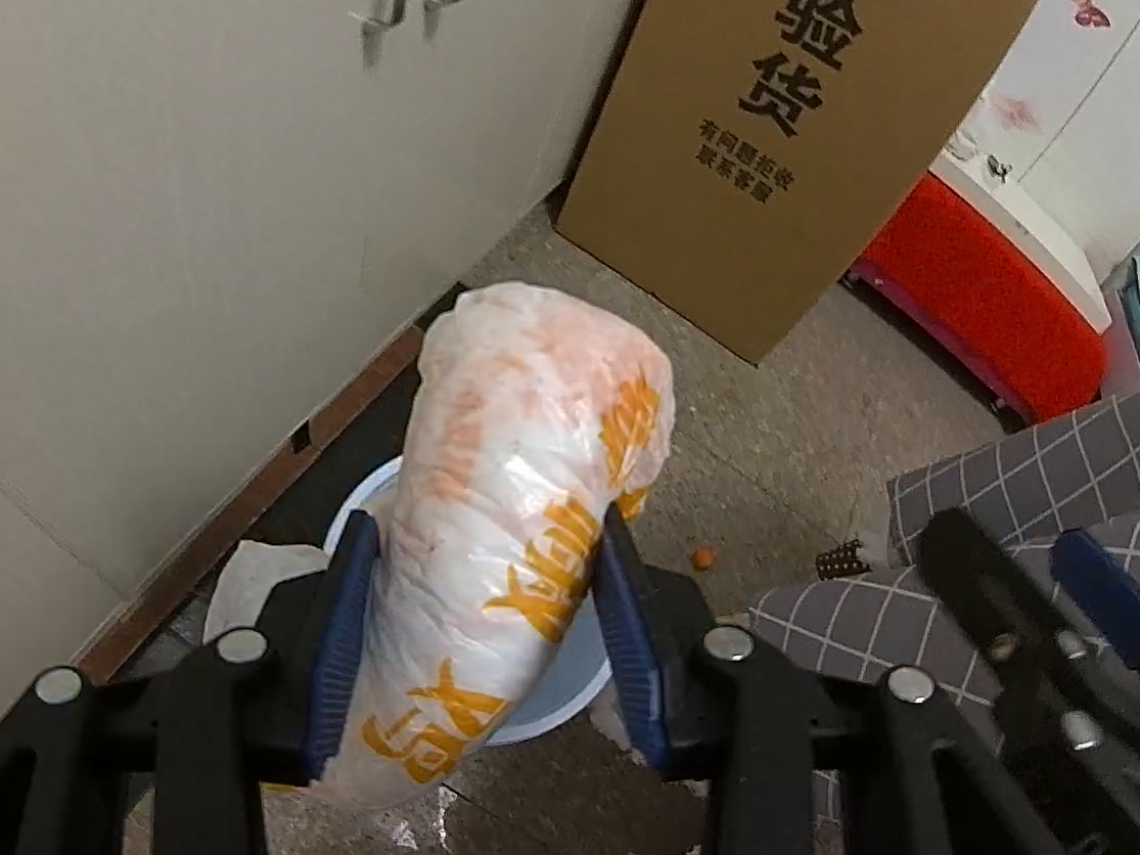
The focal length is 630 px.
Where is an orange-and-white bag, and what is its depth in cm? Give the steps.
Position in the image: (545, 405)
Edge pixels: (380, 529), (586, 578)
Span in pixels = √((586 - 380)² + (578 - 529)²) = 212 px
Real span ≈ 3.8 cm
Depth = focal length · real span / span in pixels = 630 · 3.8 / 212 = 11.3 cm
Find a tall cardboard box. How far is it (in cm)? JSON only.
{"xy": [834, 3], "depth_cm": 57.7}
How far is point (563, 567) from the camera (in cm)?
10.3
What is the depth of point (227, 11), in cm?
26.1
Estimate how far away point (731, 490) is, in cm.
86.3
